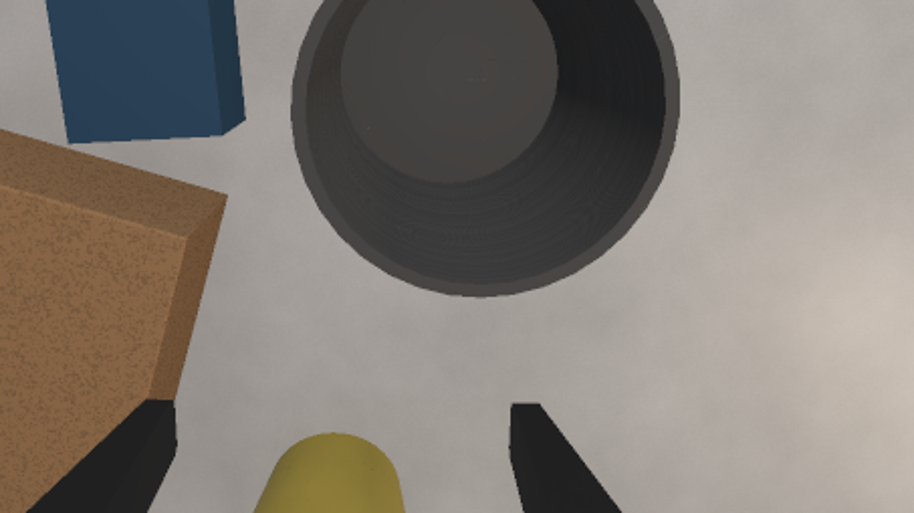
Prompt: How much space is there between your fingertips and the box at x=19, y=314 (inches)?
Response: 4.5 in

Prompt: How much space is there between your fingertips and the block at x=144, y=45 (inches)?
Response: 4.8 in

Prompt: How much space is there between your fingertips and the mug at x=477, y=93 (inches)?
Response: 4.9 in

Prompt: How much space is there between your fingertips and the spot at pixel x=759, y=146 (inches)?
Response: 7.1 in

